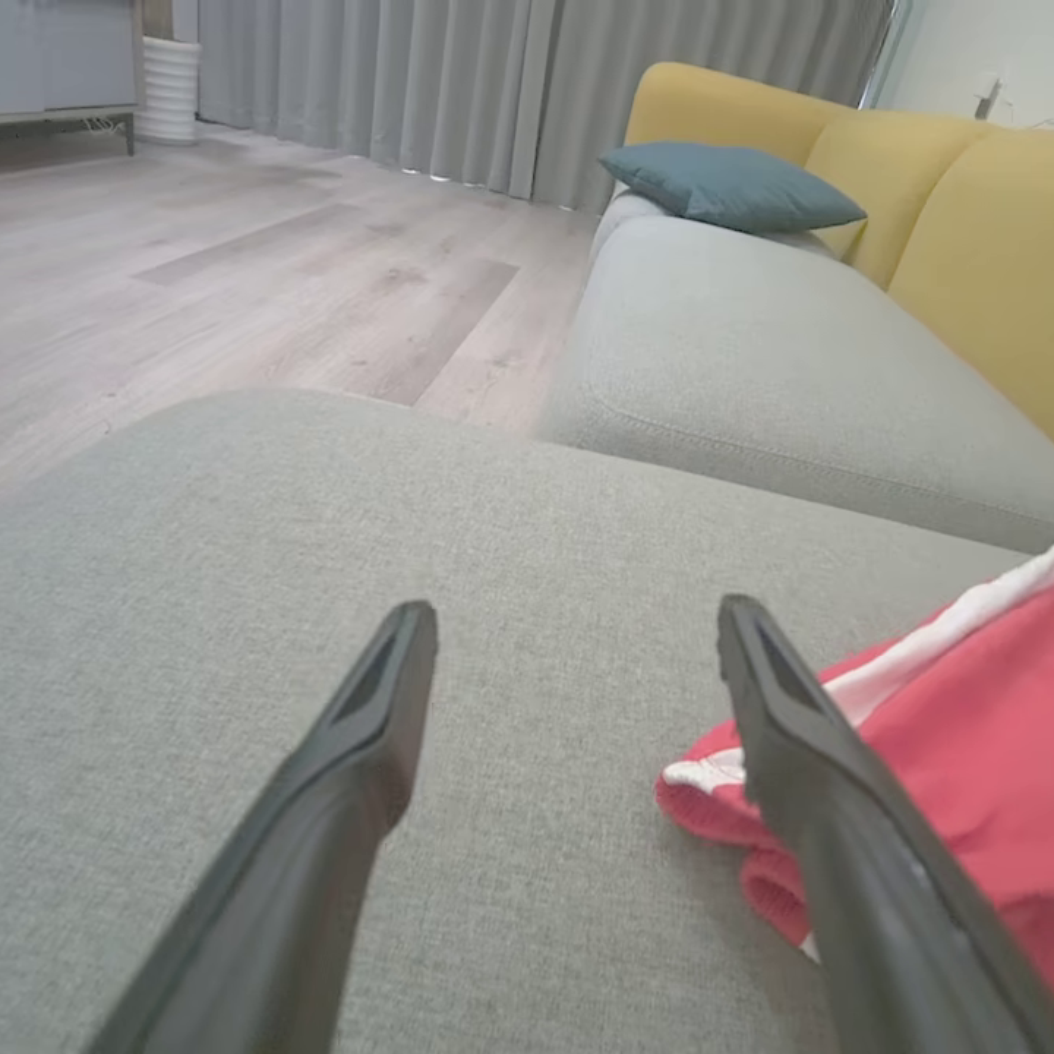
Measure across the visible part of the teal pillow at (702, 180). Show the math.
Actual span ~ 64.4 cm
Edges: (600, 160), (864, 213)
Span in pixels = sqrt((864 - 600)**2 + (213 - 160)**2) = 269 px
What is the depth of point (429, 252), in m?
2.224
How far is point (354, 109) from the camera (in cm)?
332.7
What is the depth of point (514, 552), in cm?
33.3
